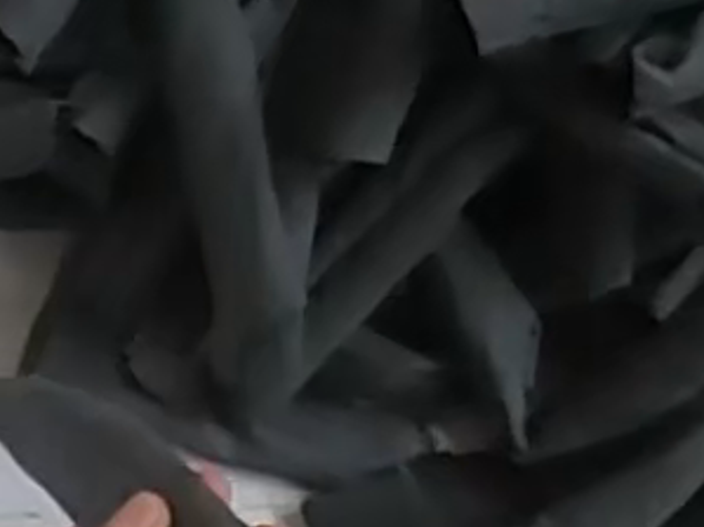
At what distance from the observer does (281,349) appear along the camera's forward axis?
1.659 feet

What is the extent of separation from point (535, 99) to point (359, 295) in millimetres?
93

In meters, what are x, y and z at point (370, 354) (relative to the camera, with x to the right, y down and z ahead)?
(0.007, 0.034, 0.532)

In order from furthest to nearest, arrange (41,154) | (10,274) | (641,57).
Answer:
(10,274) > (41,154) > (641,57)

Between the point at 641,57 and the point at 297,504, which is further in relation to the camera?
the point at 297,504

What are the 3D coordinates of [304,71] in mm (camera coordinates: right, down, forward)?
(-16, -66, 489)

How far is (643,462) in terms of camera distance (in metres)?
0.508

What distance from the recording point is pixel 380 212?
516 mm

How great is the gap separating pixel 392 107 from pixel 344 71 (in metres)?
0.020

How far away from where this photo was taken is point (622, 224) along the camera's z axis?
0.524m

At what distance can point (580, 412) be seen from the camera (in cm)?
51.9

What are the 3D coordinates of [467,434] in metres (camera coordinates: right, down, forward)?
(0.044, 0.065, 0.549)

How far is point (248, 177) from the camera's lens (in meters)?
0.483

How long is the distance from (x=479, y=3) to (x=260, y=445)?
0.188 meters

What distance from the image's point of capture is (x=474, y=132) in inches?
20.03

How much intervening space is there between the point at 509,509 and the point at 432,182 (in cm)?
12.1

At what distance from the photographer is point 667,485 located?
502 mm

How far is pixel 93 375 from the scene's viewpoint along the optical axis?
53.1cm

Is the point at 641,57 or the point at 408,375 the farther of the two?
the point at 408,375

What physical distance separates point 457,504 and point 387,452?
3.3cm

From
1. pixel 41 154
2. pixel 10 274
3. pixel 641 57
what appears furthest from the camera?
pixel 10 274
